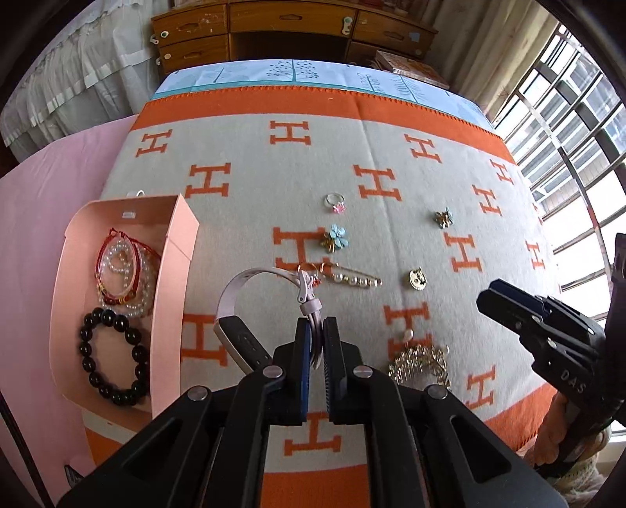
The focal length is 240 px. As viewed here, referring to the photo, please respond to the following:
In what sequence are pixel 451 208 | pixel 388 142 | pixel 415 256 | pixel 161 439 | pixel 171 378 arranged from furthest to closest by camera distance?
pixel 388 142
pixel 451 208
pixel 415 256
pixel 171 378
pixel 161 439

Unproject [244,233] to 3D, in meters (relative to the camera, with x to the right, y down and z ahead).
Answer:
(-0.058, -0.027, 0.201)

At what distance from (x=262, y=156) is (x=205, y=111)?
12.6cm

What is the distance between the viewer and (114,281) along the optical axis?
0.552 feet

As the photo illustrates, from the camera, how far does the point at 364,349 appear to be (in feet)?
0.595

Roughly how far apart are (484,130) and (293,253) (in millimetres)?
455

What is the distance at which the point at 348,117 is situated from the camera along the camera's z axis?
0.880 ft

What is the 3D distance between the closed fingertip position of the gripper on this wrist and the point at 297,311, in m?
0.055

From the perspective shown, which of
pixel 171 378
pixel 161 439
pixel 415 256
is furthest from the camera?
pixel 415 256

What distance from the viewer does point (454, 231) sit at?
23.0 cm

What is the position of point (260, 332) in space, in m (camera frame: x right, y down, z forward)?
(-0.039, 0.052, 0.177)

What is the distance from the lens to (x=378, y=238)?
0.702 ft

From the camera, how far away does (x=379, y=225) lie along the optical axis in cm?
21.9

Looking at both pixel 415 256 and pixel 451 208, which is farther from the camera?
pixel 451 208

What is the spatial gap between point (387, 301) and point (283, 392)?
0.487ft

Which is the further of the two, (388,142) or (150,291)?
(388,142)

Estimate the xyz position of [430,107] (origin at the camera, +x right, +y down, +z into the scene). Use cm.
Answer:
(20.8, -27.6, 31.8)

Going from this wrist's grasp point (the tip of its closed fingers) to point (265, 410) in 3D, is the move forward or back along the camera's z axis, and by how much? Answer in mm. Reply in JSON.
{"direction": "back", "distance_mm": 73}

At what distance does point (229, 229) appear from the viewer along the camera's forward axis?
201mm

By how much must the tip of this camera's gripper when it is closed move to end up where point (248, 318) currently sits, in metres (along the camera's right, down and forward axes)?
(-0.049, 0.007, 0.049)

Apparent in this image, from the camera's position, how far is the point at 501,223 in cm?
24.8

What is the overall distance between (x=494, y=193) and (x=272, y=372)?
1.201 ft

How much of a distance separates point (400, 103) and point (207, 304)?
0.381 m

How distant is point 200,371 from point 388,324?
0.515ft

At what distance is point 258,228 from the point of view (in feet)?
0.669

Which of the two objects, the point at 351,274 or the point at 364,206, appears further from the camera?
the point at 364,206

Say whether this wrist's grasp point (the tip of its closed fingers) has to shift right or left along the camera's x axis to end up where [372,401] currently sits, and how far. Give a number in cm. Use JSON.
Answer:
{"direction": "right", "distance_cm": 1.7}
